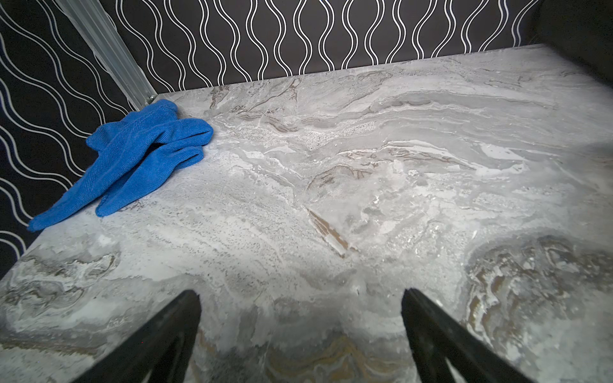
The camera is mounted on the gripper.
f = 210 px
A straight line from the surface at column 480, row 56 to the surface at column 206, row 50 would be 18.3 inches long.
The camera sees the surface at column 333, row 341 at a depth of 5.2 inches.
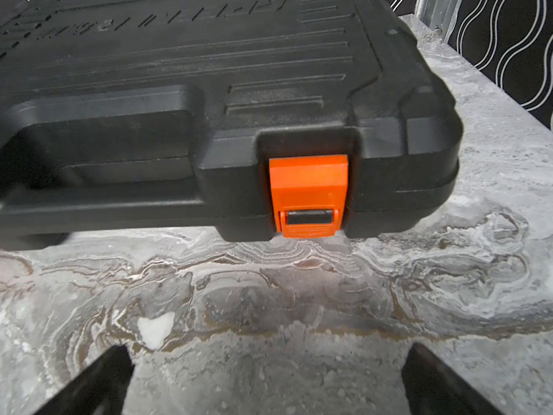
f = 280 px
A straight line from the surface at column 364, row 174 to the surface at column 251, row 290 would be 3.5 inches long.
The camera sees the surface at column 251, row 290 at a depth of 6.6 inches.
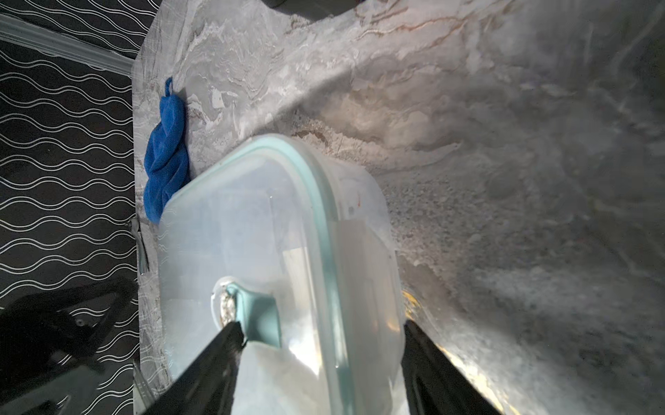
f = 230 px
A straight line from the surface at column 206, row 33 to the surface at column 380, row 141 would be 11.1 inches long.
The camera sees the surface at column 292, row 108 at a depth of 7.2 inches.
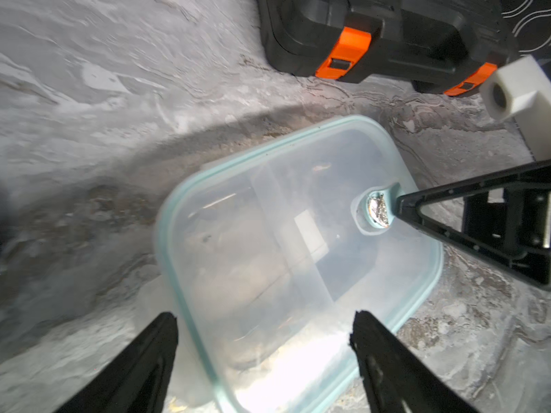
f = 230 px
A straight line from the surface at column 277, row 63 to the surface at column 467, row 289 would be 13.0 inches long.
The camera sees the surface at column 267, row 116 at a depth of 9.2 inches.
